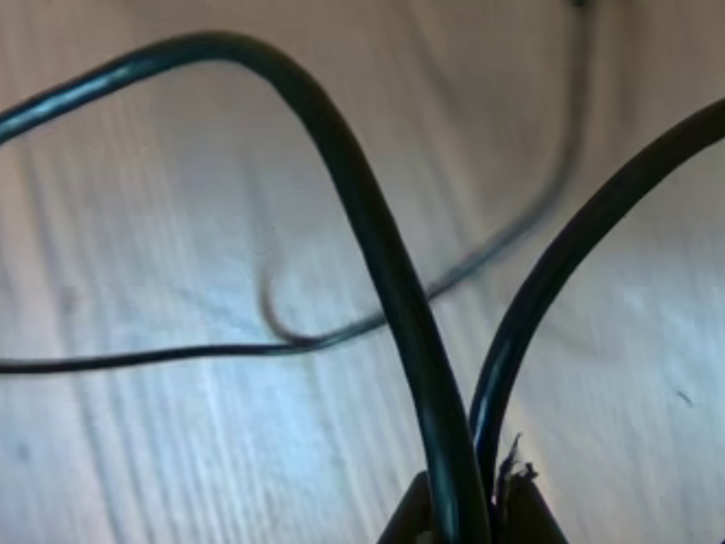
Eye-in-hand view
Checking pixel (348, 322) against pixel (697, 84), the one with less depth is pixel (697, 84).
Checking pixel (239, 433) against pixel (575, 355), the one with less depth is pixel (575, 355).
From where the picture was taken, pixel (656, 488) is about 25.4 centimetres away.
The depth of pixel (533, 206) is 25.3 centimetres.
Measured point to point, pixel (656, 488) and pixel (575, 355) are 6.0 centimetres apart.
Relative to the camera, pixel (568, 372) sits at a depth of 25.8 centimetres.
